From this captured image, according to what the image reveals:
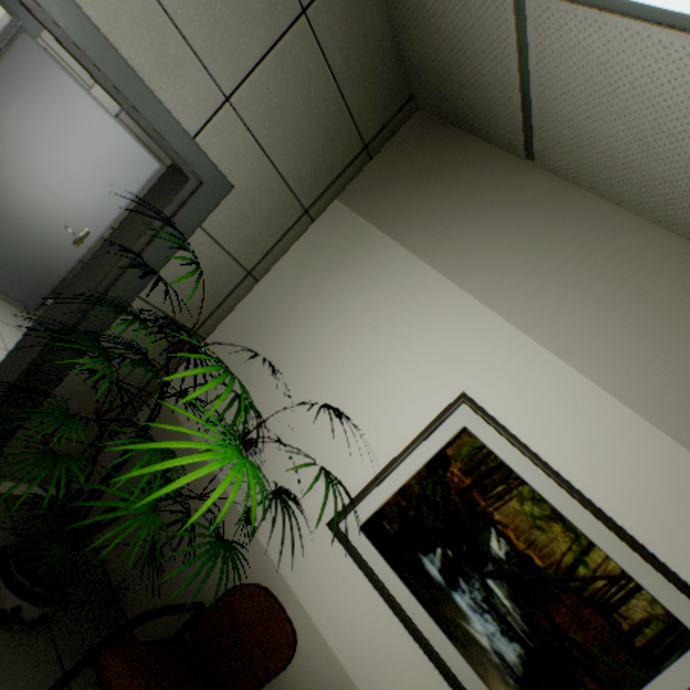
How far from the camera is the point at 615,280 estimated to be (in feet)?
7.41

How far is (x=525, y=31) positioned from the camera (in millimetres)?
2037

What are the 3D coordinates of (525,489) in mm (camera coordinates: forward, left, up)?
(2034, -733, -603)

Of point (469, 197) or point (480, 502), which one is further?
point (469, 197)

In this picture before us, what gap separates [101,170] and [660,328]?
15.6 ft

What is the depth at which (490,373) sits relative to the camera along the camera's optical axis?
229 centimetres

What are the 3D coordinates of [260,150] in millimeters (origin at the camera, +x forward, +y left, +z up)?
(2510, 435, 950)

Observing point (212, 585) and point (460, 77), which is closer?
point (212, 585)

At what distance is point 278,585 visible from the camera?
2241mm

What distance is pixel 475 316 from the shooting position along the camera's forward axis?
242 centimetres

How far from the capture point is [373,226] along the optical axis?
9.37ft

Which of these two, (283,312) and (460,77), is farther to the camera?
(283,312)

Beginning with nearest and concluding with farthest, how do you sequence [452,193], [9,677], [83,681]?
[9,677] < [83,681] < [452,193]

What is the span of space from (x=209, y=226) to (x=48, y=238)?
10.3ft

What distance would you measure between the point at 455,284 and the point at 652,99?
3.24 feet

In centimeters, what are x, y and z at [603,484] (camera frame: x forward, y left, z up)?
(196, -99, -55)

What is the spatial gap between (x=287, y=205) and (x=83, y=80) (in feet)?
10.5

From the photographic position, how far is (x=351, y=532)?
2.21 meters

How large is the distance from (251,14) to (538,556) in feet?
8.10

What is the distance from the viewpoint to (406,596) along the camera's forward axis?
6.64 ft

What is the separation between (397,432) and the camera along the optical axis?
2332mm

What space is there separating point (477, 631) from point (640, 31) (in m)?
2.11

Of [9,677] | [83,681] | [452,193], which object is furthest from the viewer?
[452,193]
